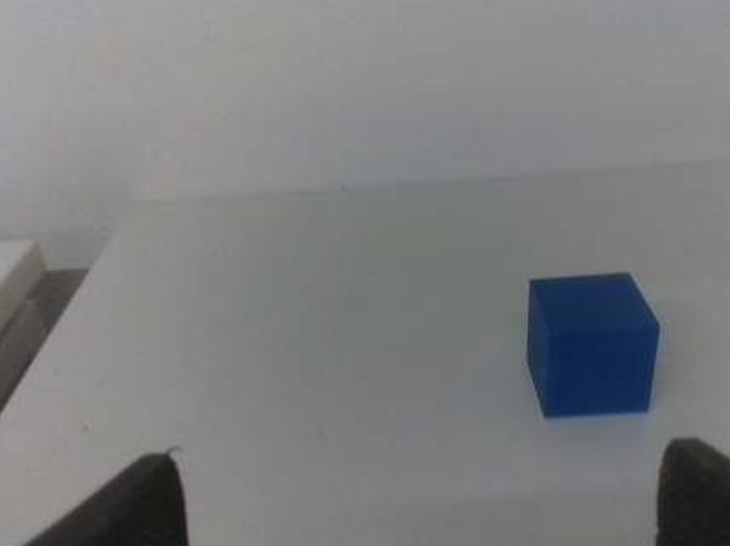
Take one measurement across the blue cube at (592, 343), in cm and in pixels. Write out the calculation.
Physical span: about 6.8 cm
Edges: (589, 276), (597, 415)
Span in the image = sqrt((597 - 589)^2 + (415 - 276)^2) = 139 px
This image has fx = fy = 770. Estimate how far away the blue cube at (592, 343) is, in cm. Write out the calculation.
Depth = focal length * physical span / span in the image = 770 * 6.8 / 139 = 37.7 cm
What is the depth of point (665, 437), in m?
0.358
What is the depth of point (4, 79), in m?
0.567
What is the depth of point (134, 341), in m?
0.450
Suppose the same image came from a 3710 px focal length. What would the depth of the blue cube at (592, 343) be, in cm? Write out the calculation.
Depth = focal length * physical span / span in the image = 3710 * 6.8 / 139 = 181.5 cm
